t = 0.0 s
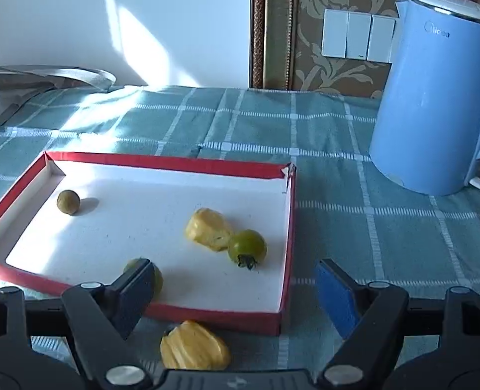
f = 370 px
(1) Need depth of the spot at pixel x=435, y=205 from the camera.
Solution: About 41.0 cm from the camera.
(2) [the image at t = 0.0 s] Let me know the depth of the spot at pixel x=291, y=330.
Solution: Close to 29.1 cm.
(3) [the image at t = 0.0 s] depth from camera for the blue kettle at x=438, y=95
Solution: It's 36.3 cm away.
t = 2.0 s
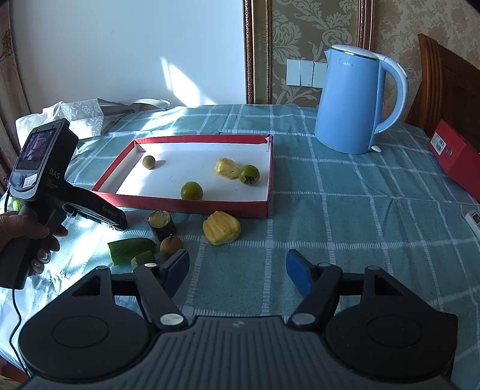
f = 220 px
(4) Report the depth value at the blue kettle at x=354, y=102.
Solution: The blue kettle at x=354, y=102 sits about 38.3 cm away.
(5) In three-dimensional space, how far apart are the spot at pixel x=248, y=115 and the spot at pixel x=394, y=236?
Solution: approx 48.0 cm
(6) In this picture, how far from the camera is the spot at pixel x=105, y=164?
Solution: It's about 46.6 cm away.
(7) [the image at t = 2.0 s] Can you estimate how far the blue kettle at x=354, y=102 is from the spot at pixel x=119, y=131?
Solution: Around 61.2 cm.
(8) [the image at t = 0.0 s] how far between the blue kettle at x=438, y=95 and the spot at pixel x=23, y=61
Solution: ~90.6 cm
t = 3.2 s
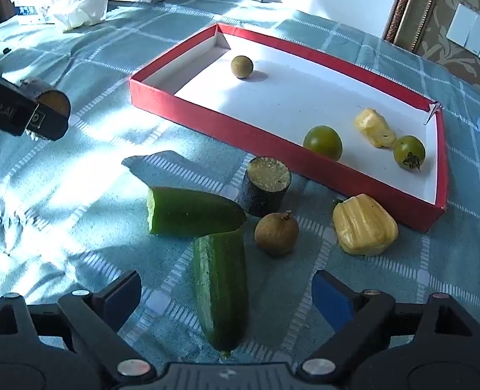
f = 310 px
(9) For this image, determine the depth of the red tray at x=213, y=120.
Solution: Around 26.6 cm.
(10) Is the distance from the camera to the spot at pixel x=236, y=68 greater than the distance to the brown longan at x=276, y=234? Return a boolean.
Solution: true
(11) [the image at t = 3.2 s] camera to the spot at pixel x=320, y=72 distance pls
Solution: That's 37.3 cm.
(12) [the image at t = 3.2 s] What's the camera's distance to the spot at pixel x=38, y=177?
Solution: About 23.5 cm.
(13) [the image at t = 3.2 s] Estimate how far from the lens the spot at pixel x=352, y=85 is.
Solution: Looks like 36.5 cm.
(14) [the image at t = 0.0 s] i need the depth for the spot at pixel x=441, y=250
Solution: Looks like 35.4 cm.
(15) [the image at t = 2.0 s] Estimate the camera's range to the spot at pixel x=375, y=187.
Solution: That's 37.0 cm.
